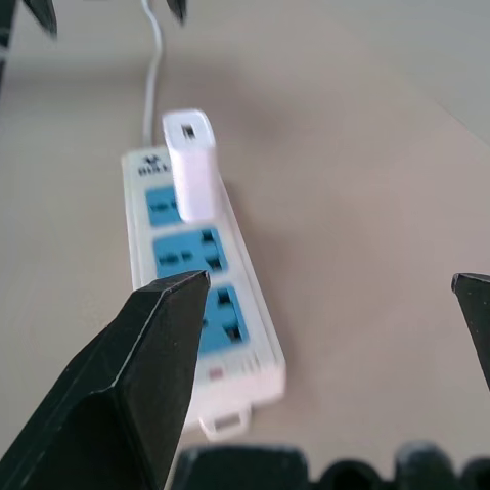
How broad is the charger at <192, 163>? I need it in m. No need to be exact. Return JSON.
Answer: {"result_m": 0.02}
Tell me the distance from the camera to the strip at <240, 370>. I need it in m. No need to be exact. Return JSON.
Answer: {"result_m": 0.17}
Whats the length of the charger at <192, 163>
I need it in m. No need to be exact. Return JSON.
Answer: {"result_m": 0.06}
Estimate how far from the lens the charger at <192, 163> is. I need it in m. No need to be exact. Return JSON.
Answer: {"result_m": 0.19}
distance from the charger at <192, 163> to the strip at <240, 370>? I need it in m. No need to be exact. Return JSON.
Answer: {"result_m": 0.10}
